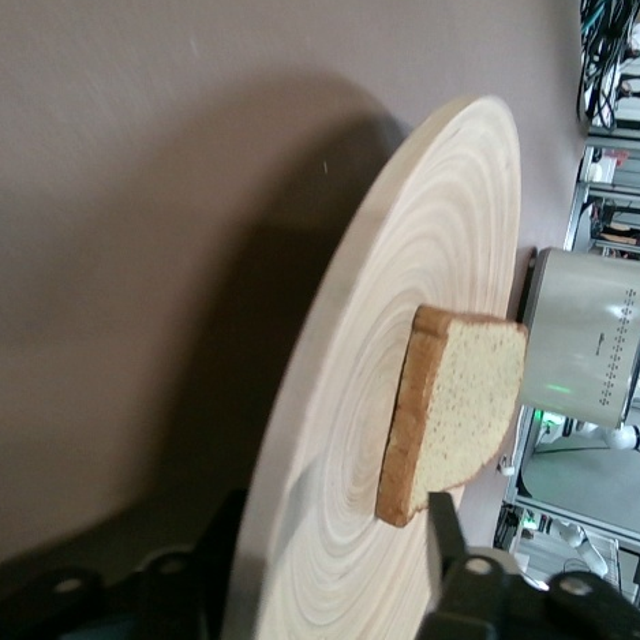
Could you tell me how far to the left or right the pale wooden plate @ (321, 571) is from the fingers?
Maybe 8 millimeters to the left.

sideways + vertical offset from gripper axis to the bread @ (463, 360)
It needs 49 millimeters to the right and 37 millimeters up.

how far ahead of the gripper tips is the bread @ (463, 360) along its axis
Around 76 millimeters forward.

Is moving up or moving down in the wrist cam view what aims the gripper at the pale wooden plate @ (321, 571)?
Down in the wrist-cam view.

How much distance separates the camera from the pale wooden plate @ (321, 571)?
Its depth is about 181 millimeters.

